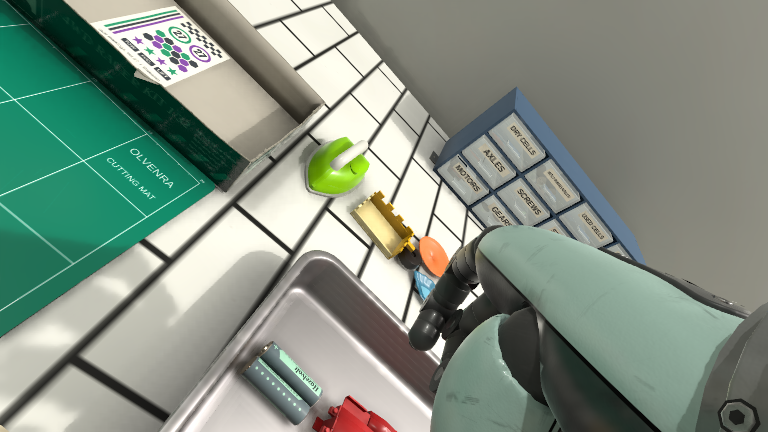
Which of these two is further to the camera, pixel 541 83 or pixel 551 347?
pixel 541 83

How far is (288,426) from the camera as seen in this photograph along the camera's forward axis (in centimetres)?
24.4

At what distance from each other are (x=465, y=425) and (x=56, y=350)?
208 millimetres

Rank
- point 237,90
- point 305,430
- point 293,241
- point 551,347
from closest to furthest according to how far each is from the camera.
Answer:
point 551,347 < point 305,430 < point 293,241 < point 237,90

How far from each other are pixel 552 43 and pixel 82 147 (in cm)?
64.3

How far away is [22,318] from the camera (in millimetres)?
184

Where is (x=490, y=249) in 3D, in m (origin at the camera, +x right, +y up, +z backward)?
(0.033, -0.010, -0.117)

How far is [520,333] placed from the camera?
0.270ft

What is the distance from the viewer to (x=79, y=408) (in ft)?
0.601

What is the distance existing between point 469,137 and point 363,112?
165 mm

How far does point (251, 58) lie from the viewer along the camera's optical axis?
386 millimetres

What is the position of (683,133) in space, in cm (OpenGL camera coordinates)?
(49.3, 13.6, -62.7)

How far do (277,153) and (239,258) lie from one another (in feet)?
0.412

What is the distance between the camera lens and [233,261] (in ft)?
0.913

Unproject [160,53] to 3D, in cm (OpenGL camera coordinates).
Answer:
(-19.0, 13.8, -32.5)

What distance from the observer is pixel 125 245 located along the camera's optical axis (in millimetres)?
232

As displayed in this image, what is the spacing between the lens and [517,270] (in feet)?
0.320

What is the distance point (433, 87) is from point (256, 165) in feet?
1.577

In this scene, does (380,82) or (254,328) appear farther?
(380,82)

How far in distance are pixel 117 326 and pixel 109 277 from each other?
2.9 centimetres

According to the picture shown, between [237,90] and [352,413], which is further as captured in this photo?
[237,90]

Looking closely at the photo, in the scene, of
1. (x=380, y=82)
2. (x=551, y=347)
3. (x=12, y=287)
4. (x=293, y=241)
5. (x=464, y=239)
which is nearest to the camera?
(x=551, y=347)

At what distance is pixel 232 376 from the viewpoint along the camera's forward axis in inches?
9.31
